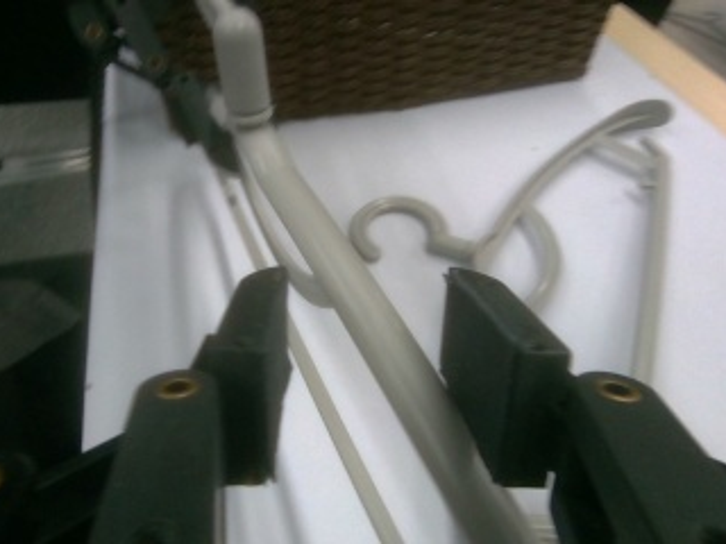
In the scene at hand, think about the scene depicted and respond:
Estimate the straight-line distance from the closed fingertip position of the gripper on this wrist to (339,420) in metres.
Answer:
0.159

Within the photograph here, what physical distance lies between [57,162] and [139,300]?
128.4cm

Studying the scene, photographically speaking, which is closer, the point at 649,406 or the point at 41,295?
the point at 649,406

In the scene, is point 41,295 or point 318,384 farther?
point 41,295

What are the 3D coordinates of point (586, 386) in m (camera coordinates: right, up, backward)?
(0.031, -0.016, -0.071)

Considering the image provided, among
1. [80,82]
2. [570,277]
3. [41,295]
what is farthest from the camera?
[80,82]

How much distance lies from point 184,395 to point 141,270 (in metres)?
0.268

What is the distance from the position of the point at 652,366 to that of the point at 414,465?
142 mm

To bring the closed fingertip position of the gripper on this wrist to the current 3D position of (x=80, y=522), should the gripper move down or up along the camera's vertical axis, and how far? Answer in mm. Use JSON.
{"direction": "down", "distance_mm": 25}

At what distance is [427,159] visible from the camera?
1.270ft

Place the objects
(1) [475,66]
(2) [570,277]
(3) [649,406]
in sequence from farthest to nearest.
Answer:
(1) [475,66], (2) [570,277], (3) [649,406]

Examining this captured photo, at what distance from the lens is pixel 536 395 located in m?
0.074

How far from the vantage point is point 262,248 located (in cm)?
32.1

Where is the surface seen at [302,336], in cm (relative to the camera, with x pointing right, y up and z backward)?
(-3.5, -3.7, -28.3)

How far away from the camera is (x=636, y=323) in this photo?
0.997ft

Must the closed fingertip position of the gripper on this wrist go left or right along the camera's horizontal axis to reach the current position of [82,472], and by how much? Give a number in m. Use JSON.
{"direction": "left", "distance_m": 0.034}

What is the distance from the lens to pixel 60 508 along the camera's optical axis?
5.7 centimetres

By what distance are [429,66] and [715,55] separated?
1.919 meters

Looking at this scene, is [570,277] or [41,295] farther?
[41,295]

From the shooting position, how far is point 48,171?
1281 mm

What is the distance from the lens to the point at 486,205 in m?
0.359

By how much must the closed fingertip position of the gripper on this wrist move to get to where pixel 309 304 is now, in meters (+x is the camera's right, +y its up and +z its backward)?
(-0.032, -0.013, -0.185)

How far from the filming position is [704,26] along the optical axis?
6.043ft

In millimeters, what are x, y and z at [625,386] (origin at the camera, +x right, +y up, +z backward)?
(36, -16, -72)

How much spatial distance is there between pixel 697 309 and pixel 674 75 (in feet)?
0.961

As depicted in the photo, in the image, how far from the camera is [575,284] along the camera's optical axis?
319 mm
